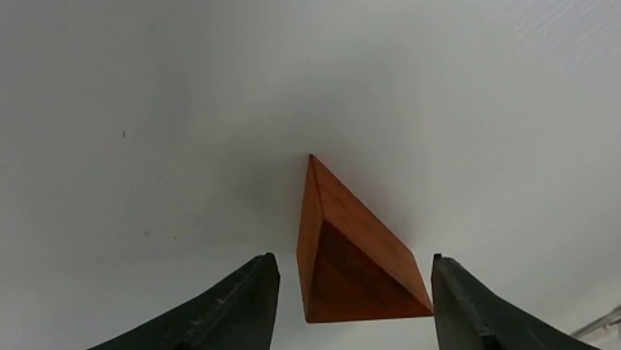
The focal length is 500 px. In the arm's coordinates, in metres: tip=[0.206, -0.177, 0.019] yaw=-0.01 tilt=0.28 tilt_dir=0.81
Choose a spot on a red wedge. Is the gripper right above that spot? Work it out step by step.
Red wedge: pixel (351, 269)
Where the gripper would land: (352, 268)
Error right in the image ≈ -0.001 m
Error up in the image ≈ 0.008 m
Image right, in the arm's axes = (cos(yaw), sin(yaw)) = (cos(-0.01), sin(-0.01)) = (1.000, -0.010)
Image up, in the arm's axes = (-sin(yaw), cos(yaw)) = (0.010, 1.000)
Move = error right × image right + error up × image up = -0.001 × (1.000, -0.010) + 0.008 × (0.010, 1.000) = (-0.001, 0.008) m
New position = tip + move = (0.206, -0.177) + (-0.001, 0.008) = (0.205, -0.169) m
Distance to move = √((-0.001)² + 0.008²) = 0.008 m
Lined up (within 0.02 m)? 0.008 < 0.02, so yes
